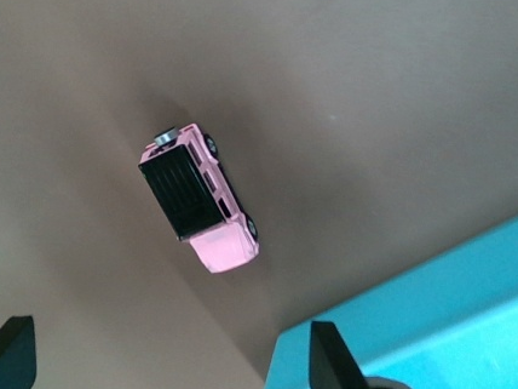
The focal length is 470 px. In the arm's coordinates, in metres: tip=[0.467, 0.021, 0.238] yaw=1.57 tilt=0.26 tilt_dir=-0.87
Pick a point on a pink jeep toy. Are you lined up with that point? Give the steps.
Pink jeep toy: pixel (182, 170)
Going straight down, the gripper lands at: (248, 153)
Gap right in the image ≈ -0.045 m
Gap up in the image ≈ -0.001 m
Image right, in the arm's axes = (cos(yaw), sin(yaw)) = (cos(1.57), sin(1.57)) = (0.001, 1.000)
Image up, in the arm's axes = (-sin(yaw), cos(yaw)) = (-1.000, 0.001)
Move = gap right × image right + gap up × image up = -0.045 × (0.001, 1.000) + (-0.001) × (-1.000, 0.001) = (0.001, -0.045) m
Goal = tip + move = (0.467, 0.021) + (0.001, -0.045) = (0.468, -0.024) m
Length of the move = √(0.001² + (-0.045)²) = 0.045 m
Lined up (within 0.02 m)? 0.045 ≥ 0.02, so no
